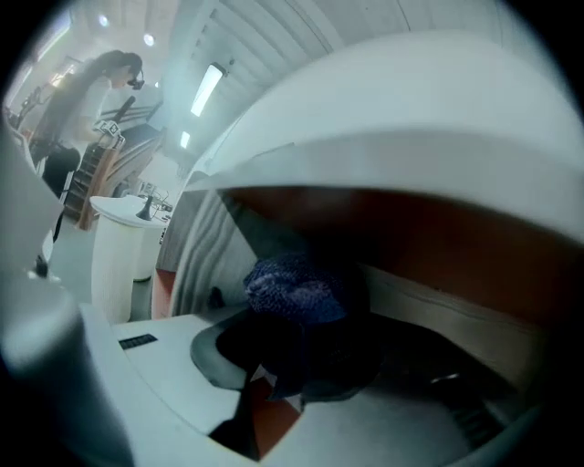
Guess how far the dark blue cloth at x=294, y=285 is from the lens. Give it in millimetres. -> approx. 78 mm
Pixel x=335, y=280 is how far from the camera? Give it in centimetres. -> approx. 8.4 cm
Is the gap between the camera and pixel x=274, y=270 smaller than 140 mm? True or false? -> true
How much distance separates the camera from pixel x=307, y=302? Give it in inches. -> approx. 2.9 in
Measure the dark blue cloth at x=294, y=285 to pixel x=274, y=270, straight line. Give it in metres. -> approx. 0.016 m
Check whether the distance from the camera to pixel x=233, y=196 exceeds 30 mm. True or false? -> true
